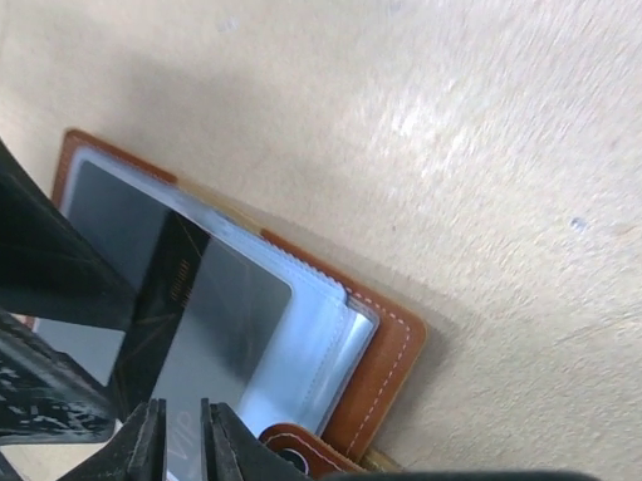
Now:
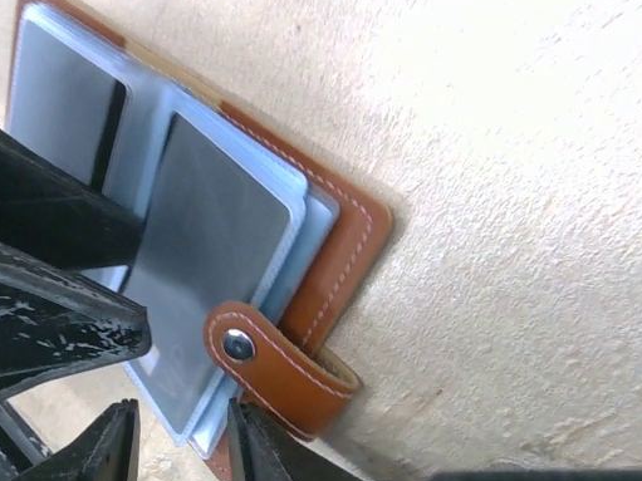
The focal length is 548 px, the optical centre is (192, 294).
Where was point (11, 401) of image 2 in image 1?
[12, 460]
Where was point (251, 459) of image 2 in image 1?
on the gripper
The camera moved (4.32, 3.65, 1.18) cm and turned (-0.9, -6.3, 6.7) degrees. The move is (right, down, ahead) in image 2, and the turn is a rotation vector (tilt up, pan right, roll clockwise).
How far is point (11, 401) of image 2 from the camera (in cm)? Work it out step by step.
Same point in image 1: (12, 460)
Lens distortion: small
Corrected for the turn = (12, 460) rotated by (0.9, 6.3, -6.7) degrees = (96, 462)
Shift in x = 96 - 11 = 85 px
Pixels from centre = 96 - 192 = -96 px
Depth = (focal length * move right - pixels from centre * move ahead) / shift = (548 * 4.32 - (-96) * 1.18) / 85 = (2367.36 - (-113.28)) / 85 = 2480.64 / 85 = 29.2 cm
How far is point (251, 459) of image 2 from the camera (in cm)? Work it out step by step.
Same point in image 1: it moves with the camera, so can't triangulate
Depth by eye ≈ 10.9 cm
